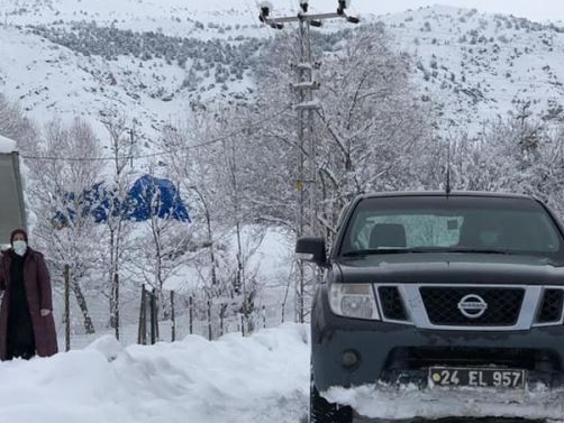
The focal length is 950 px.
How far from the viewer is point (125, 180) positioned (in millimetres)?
39699

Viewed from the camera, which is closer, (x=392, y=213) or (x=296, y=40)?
(x=392, y=213)

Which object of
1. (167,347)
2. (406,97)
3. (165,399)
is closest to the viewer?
(165,399)

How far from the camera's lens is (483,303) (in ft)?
17.3

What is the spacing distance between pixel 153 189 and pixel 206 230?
2.85m

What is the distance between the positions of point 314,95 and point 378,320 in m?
25.7

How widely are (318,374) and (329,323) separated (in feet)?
0.99

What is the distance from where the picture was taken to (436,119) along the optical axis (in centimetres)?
3946

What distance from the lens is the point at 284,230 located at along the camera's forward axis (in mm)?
37379

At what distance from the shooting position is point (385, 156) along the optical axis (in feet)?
113

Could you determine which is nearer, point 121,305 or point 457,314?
point 457,314

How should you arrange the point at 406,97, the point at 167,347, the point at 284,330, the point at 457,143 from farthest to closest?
the point at 457,143 → the point at 406,97 → the point at 284,330 → the point at 167,347

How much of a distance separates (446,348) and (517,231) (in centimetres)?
169

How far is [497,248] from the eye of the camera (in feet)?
21.0

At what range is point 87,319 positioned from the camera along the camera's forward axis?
40.0 metres

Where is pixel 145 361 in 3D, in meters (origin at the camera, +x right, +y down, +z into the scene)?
(-1.13, 1.25, 7.80)

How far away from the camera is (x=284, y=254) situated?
45166 mm

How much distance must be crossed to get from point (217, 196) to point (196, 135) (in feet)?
18.4

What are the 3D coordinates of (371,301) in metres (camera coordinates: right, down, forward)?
(0.51, 0.51, 5.41)

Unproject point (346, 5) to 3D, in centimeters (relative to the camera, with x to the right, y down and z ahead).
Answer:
(182, -585, 2686)

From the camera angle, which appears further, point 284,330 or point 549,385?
point 284,330

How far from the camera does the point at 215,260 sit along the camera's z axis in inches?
1483

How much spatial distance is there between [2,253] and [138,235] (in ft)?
106
